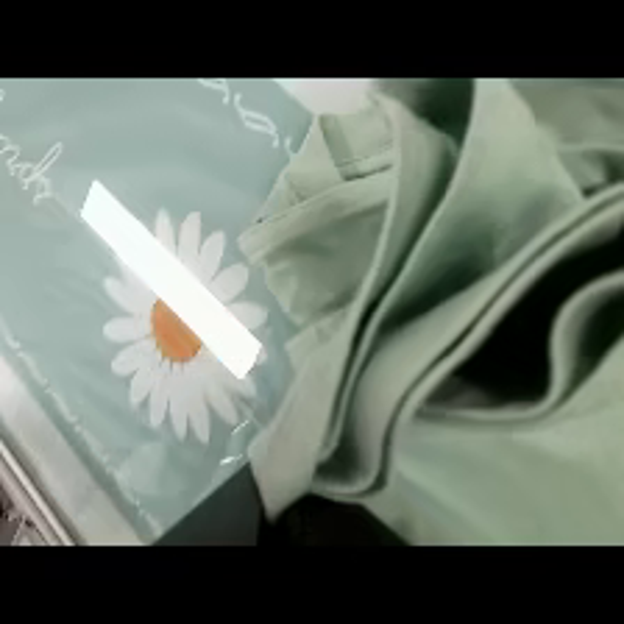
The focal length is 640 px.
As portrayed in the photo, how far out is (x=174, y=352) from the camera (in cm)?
37.4

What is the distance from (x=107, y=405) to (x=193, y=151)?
17.9 cm

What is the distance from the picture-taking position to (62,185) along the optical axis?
0.40 meters

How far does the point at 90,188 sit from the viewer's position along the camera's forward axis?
0.39 m

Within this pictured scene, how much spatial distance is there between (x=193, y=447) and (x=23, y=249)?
0.19 metres

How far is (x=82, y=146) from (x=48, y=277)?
0.10 meters

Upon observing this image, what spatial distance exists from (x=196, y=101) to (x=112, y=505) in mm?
270

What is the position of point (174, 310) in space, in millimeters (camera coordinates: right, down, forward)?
(-56, -21, 366)

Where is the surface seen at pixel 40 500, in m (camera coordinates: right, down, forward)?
(-0.163, 0.109, 0.453)

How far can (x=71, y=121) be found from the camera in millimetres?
386

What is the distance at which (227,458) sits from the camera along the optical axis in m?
0.36

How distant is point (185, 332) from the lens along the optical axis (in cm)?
36.4

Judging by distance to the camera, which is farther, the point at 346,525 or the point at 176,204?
the point at 176,204

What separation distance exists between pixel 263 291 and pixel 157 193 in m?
0.09

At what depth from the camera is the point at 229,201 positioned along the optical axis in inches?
12.77

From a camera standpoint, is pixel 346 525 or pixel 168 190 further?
pixel 168 190

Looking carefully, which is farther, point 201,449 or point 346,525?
point 201,449

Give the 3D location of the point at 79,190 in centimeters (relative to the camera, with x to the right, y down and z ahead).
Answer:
(-11.8, -9.6, 39.5)

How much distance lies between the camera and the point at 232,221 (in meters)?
0.33

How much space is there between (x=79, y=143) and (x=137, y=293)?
98 millimetres

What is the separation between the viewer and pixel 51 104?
1.293ft
